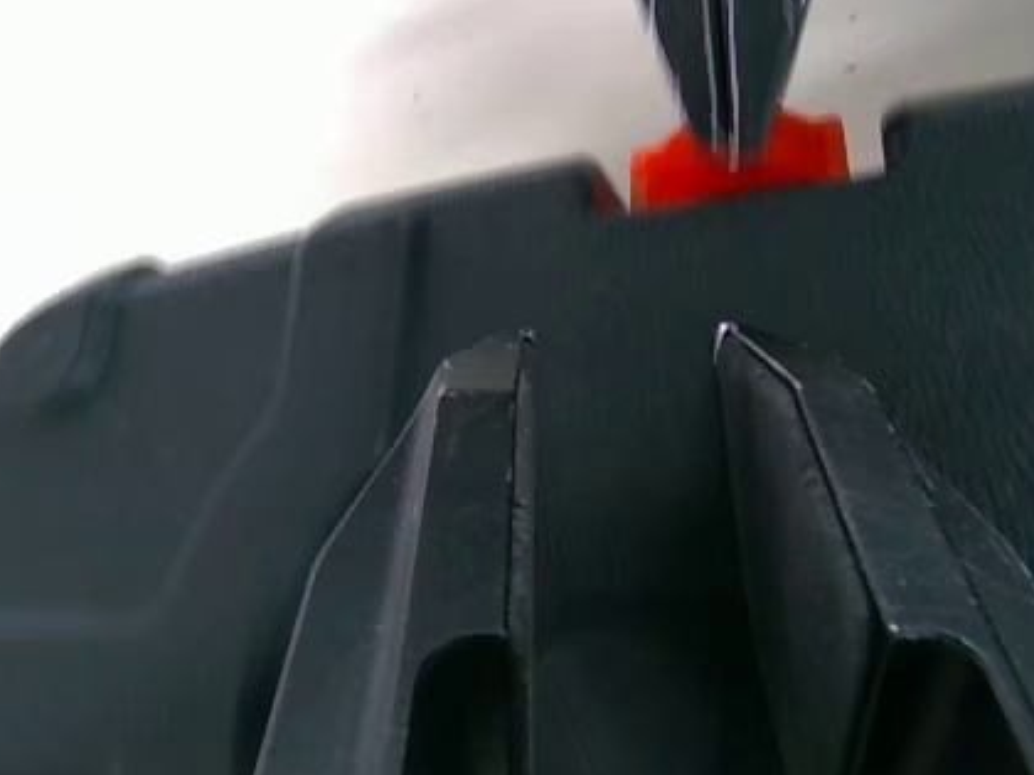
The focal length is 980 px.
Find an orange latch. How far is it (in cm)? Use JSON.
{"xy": [744, 175], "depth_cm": 11.5}
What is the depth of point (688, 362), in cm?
10.4
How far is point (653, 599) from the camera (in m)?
0.086
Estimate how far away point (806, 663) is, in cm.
7.0
